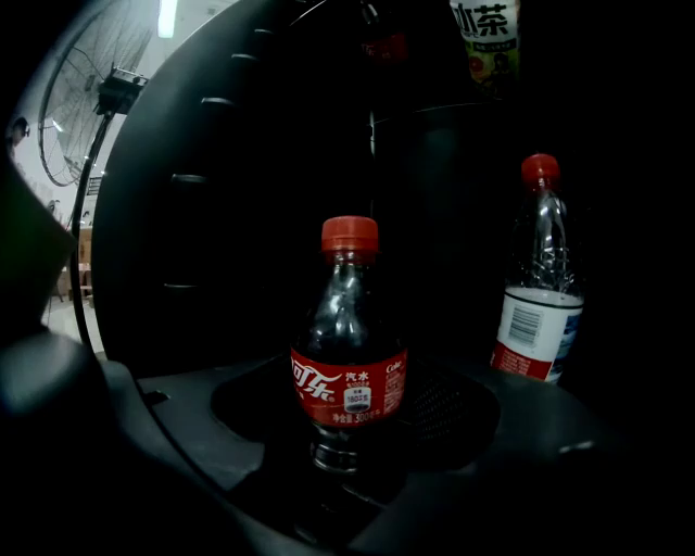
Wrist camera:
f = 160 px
Pixel x=441, y=151 lies at roughly 215mm from the camera.
The camera is separated from pixel x=426, y=142 by 226mm.
The camera is separated from pixel x=434, y=150 by 220mm.
